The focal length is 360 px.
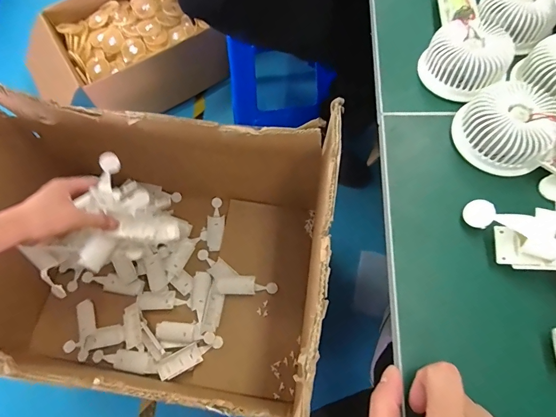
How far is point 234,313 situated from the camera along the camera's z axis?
790 millimetres

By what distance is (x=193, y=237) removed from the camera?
34.09 inches

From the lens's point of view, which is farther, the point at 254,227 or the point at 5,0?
the point at 5,0

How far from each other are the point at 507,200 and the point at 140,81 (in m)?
1.172

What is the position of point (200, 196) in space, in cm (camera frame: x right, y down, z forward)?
(-19.2, -3.0, 90.2)

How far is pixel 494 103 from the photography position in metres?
0.340

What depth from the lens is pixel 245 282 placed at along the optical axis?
2.581 ft

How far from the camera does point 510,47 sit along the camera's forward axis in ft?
1.193

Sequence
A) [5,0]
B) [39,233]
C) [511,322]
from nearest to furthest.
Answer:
1. [511,322]
2. [39,233]
3. [5,0]

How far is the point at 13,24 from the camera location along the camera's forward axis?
5.447 ft

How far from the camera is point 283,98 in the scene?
4.480 feet

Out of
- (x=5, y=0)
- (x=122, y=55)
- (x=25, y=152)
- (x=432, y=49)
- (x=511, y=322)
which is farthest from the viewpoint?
(x=5, y=0)

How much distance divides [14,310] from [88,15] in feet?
3.606

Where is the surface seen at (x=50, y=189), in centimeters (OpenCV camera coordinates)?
(-30.9, -2.6, 49.1)

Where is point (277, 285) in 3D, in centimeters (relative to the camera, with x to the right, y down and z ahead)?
(-0.2, 16.9, 80.0)

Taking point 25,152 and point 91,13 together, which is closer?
point 25,152

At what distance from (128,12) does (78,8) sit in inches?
6.98

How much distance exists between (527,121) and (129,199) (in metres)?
0.499

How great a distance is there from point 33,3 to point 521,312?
223.9 centimetres

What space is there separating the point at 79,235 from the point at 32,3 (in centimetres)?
179.0

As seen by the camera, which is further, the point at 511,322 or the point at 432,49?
the point at 432,49

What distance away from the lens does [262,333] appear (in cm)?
77.3

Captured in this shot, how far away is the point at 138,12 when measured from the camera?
4.162 feet
